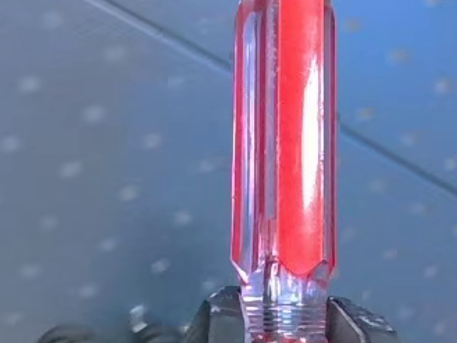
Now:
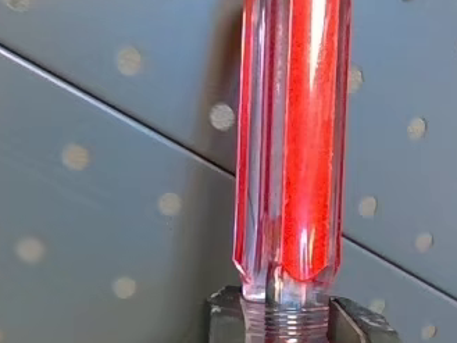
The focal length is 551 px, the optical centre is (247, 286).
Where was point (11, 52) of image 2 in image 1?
hidden
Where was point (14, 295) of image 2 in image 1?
hidden
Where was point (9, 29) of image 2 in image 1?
hidden
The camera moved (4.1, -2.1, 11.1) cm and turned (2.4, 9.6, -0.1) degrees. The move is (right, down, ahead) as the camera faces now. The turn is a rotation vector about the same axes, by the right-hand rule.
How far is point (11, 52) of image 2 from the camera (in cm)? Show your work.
Same point in image 1: hidden, so can't triangulate
Depth ~ 11.9 cm
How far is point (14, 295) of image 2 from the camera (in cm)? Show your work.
Same point in image 1: hidden, so can't triangulate
Depth ~ 13.7 cm
